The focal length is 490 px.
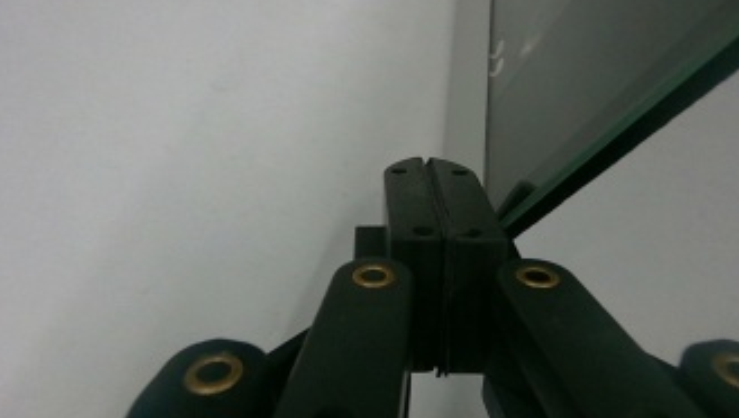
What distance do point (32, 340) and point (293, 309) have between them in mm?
60

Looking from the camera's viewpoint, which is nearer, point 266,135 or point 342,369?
point 342,369

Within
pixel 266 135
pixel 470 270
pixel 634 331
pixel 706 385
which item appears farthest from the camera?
pixel 266 135

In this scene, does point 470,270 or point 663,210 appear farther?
point 663,210

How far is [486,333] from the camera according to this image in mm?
82

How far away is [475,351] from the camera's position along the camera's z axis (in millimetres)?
84

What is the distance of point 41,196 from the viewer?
0.13 meters

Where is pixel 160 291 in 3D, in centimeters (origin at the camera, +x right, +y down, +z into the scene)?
(-5.1, 2.0, 12.1)

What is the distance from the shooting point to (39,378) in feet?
0.36

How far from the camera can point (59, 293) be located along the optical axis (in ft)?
0.40

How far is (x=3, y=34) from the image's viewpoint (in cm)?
16.2

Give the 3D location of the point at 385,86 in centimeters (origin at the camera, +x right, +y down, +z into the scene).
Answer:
(0.5, -3.7, 15.0)

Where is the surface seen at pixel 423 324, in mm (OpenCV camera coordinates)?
(9, 20, 84)

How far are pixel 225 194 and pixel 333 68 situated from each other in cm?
5.3

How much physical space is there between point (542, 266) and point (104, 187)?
115 mm

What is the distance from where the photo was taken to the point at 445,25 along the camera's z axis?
162mm

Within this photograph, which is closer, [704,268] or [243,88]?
[704,268]

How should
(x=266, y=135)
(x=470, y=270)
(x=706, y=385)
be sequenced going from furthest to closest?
(x=266, y=135)
(x=470, y=270)
(x=706, y=385)

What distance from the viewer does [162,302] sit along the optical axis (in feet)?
0.39

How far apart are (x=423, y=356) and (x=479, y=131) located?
3.02 inches

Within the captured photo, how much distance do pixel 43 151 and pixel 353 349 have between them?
124mm

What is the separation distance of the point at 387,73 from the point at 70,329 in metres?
0.11

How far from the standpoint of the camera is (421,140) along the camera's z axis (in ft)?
0.46
